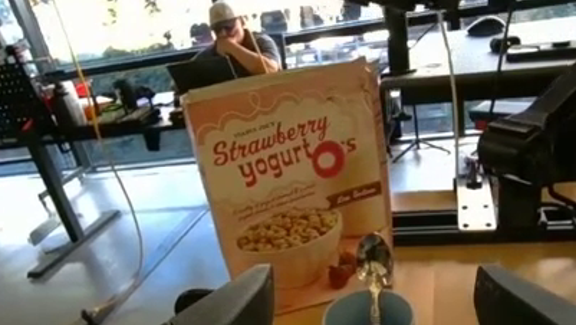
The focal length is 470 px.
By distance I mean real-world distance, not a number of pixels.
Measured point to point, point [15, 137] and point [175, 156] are 160.3 cm apart.
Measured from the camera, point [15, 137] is 217.2 cm away.
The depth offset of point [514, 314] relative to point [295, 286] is -47.3 cm.
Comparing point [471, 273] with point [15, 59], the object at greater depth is point [15, 59].
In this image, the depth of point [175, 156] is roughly 373.8 cm.
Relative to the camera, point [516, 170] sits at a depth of 55.3 cm.
